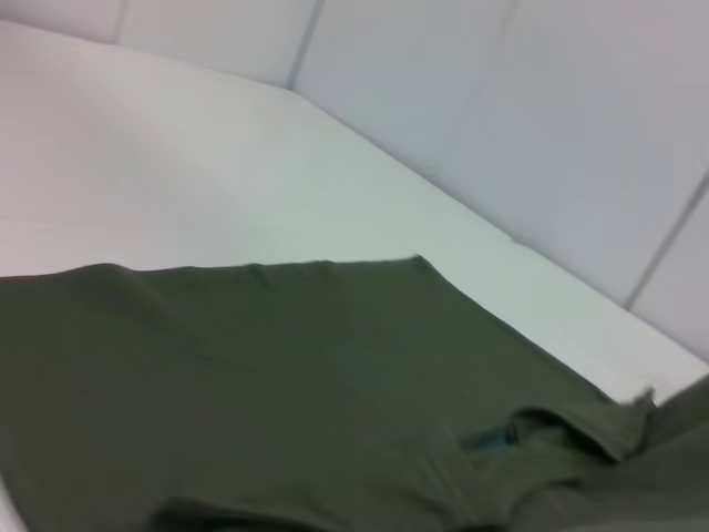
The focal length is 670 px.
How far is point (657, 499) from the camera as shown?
487 mm

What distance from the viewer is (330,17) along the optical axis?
1286mm

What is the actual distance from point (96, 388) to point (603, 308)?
28.16 inches

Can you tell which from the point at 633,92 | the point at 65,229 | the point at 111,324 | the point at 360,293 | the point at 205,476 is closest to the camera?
the point at 205,476

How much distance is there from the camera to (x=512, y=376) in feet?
1.888

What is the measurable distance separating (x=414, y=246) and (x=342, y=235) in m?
0.109

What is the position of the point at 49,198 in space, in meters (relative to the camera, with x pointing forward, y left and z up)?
(0.522, 0.228, 0.054)

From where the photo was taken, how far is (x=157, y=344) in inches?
15.93

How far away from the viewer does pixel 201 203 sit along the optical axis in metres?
0.639

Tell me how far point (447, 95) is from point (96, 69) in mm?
540

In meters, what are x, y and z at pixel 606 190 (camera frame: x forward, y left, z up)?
(0.951, -0.363, 0.111)

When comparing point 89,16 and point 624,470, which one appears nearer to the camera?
point 624,470

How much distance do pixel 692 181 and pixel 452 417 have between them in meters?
0.592

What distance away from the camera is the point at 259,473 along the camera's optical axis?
0.344m

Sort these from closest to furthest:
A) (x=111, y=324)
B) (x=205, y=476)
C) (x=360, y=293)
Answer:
(x=205, y=476)
(x=111, y=324)
(x=360, y=293)

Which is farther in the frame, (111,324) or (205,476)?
(111,324)

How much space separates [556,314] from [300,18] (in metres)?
0.795

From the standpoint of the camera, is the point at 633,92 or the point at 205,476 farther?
the point at 633,92

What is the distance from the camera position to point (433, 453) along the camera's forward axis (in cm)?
42.2

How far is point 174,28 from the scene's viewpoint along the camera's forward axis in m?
1.122

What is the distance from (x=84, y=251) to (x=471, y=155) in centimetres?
74.4

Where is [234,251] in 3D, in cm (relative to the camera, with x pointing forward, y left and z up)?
(57.6, 9.6, 1.6)

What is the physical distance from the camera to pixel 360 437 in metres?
0.407
